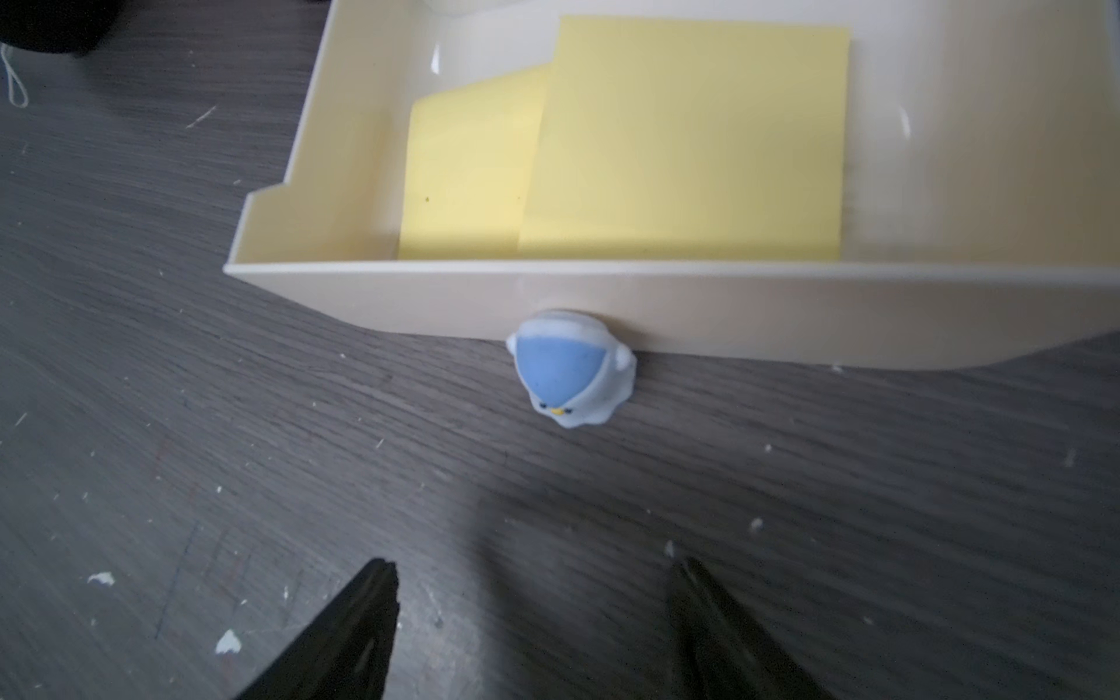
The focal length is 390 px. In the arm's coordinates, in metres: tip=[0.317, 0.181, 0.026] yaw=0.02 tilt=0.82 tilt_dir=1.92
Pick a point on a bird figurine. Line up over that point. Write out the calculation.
Bird figurine: at (577, 368)
Going straight down, the gripper lands at: (559, 566)
Offset right in the image ≈ 0.015 m
Offset up in the image ≈ 0.042 m
Image right, in the arm's axes = (cos(yaw), sin(yaw)) = (cos(0.02), sin(0.02)) = (1.000, 0.020)
Image up, in the arm's axes = (-sin(yaw), cos(yaw)) = (-0.020, 1.000)
Move = offset right × image right + offset up × image up = 0.015 × (1.000, 0.020) + 0.042 × (-0.020, 1.000) = (0.014, 0.042) m
Goal = tip + move = (0.317, 0.181) + (0.014, 0.042) = (0.331, 0.223) m
Length of the move = √(0.014² + 0.042²) = 0.044 m
Lined up to begin with (within 0.02 m)? 0.044 ≥ 0.02, so no
